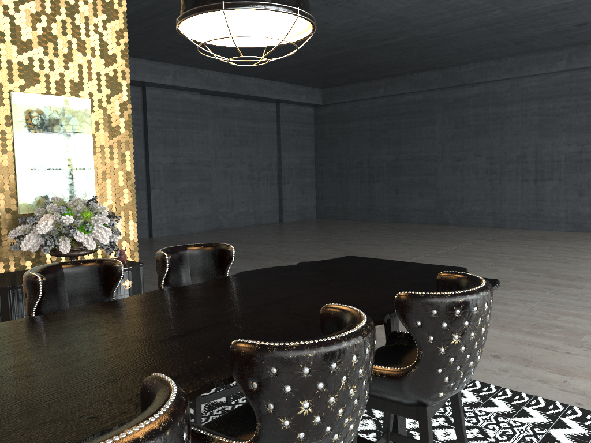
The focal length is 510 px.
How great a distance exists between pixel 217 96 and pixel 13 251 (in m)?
10.7

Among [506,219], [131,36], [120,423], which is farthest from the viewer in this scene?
[506,219]

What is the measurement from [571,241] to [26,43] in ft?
33.9

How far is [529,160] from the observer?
42.1 ft

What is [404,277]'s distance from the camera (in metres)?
2.94

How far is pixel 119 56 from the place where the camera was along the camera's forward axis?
5211mm

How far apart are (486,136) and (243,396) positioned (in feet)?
38.8

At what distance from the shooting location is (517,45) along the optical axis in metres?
11.6

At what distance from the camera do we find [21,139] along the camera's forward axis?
178 inches

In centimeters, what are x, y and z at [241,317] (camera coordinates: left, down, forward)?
(23, 43, 218)

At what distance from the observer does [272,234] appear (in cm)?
1324

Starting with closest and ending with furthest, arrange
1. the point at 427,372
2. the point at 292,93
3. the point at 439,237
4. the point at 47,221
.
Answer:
the point at 427,372 < the point at 47,221 < the point at 439,237 < the point at 292,93

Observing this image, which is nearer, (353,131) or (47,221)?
(47,221)

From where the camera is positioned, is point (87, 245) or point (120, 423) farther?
point (87, 245)

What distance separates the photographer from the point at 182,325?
2.08 metres

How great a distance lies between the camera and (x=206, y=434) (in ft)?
4.78

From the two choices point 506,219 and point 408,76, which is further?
point 408,76

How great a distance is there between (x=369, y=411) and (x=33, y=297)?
2096 millimetres

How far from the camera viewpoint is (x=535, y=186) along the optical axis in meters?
12.8

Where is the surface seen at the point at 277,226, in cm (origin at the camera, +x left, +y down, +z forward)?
(54, 30, 1530)

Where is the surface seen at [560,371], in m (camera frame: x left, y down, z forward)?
(-1.99, 1.17, 3.85)

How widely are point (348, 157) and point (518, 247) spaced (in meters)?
7.55

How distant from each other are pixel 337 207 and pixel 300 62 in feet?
18.6
